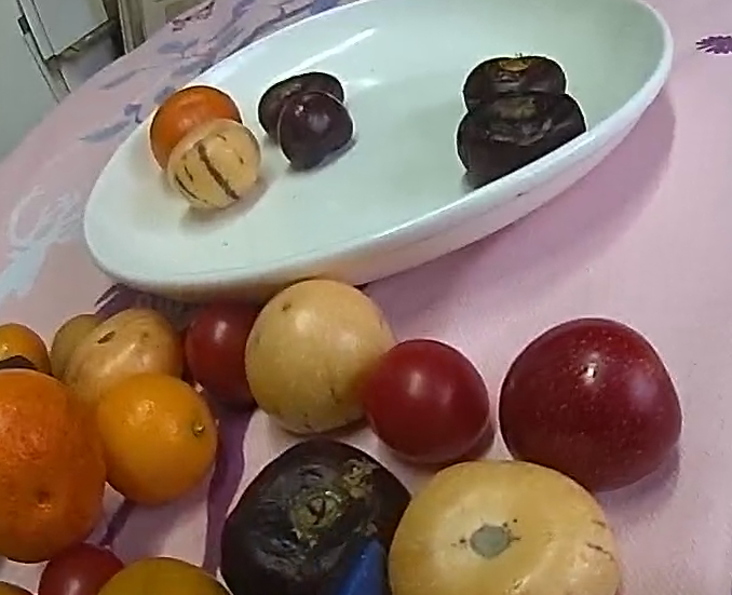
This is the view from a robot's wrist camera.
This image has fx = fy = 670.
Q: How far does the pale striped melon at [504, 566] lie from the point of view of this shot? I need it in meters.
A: 0.104 meters
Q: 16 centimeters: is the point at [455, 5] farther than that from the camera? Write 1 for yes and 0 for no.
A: 1
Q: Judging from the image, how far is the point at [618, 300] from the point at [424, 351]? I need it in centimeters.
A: 6.2 centimeters
